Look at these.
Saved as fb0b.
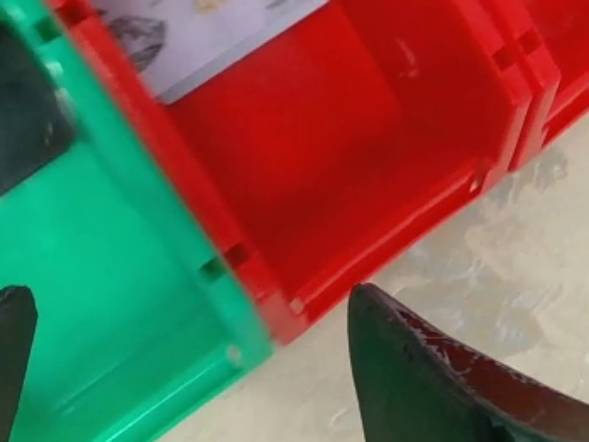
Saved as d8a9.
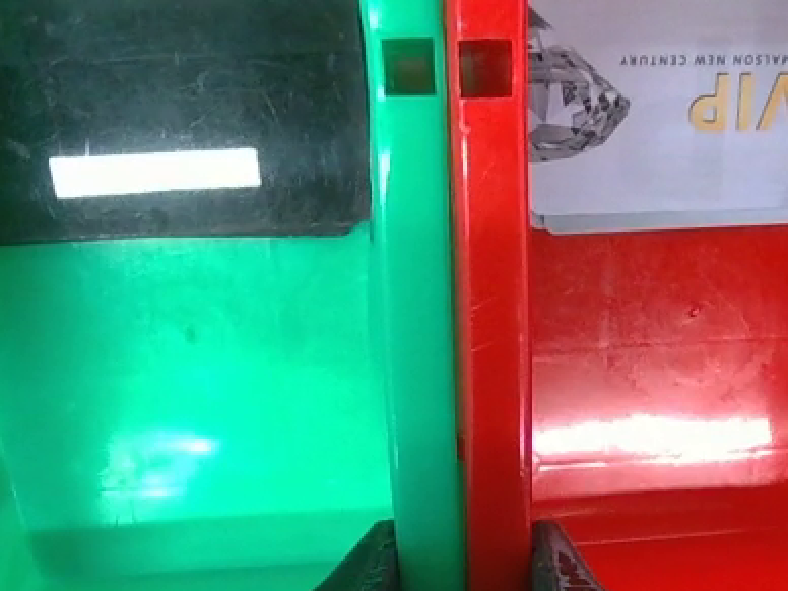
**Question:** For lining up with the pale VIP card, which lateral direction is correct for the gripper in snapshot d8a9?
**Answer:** right

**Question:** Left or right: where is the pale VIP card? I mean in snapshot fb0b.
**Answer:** left

